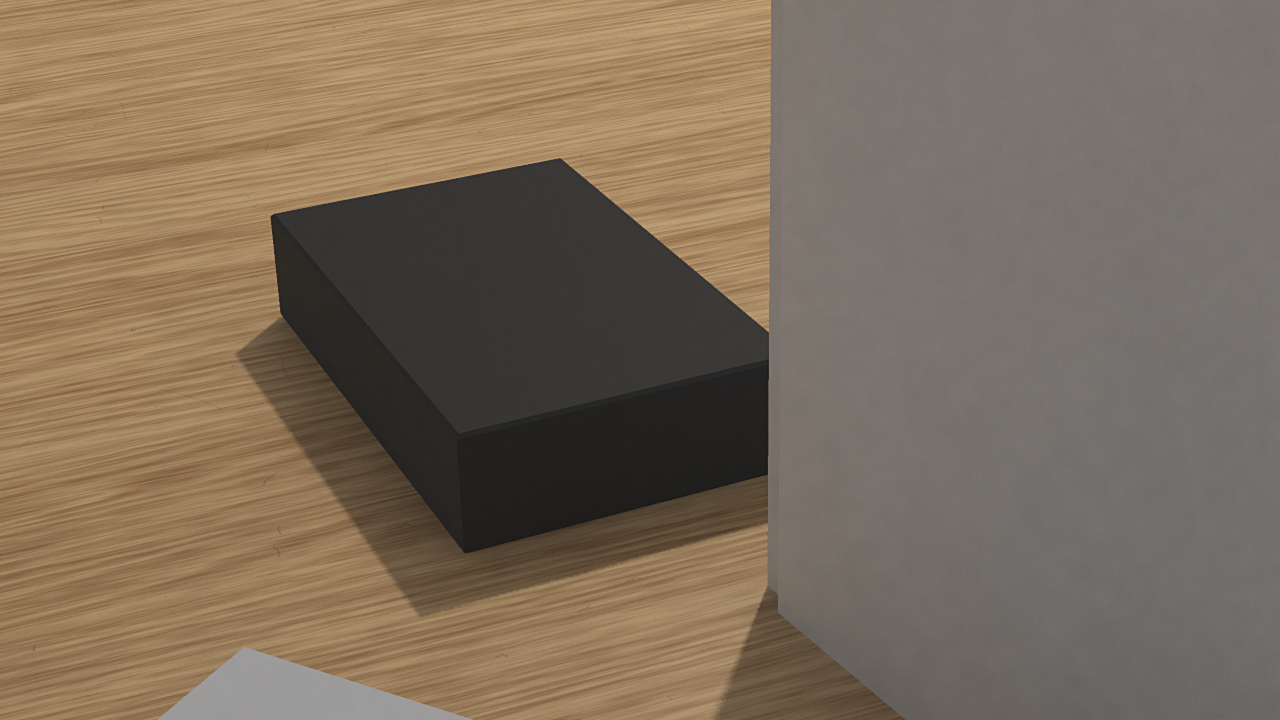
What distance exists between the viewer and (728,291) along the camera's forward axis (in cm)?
55.1

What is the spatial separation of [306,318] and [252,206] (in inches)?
3.65

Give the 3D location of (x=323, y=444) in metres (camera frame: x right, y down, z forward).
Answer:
(-0.068, 0.018, 0.487)

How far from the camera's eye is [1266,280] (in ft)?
0.948

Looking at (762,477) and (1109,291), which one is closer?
(1109,291)

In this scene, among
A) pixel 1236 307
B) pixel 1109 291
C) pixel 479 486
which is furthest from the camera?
pixel 479 486

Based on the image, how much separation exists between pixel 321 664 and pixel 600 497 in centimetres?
7.0

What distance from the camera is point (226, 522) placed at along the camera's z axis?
45.9 centimetres

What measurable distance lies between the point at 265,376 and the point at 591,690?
0.146 metres

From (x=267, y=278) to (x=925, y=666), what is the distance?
0.239 metres

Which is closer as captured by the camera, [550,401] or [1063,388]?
[1063,388]

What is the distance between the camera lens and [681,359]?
46.0cm

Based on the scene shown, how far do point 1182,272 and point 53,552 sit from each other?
0.804 ft

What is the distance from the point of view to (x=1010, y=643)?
36.0 cm

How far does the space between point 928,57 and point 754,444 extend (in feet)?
0.465

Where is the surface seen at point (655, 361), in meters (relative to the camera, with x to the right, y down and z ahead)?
(0.003, 0.000, 0.459)

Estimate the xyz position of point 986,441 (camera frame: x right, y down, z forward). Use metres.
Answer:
(0.054, 0.013, 0.352)

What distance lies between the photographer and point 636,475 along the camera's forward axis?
0.455 metres

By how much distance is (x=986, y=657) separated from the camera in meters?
0.368

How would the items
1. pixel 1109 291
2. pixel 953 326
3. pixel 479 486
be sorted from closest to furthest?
pixel 1109 291 → pixel 953 326 → pixel 479 486

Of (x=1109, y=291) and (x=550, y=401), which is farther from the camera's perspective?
(x=550, y=401)

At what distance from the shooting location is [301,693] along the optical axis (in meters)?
0.339

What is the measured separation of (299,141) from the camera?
645 millimetres
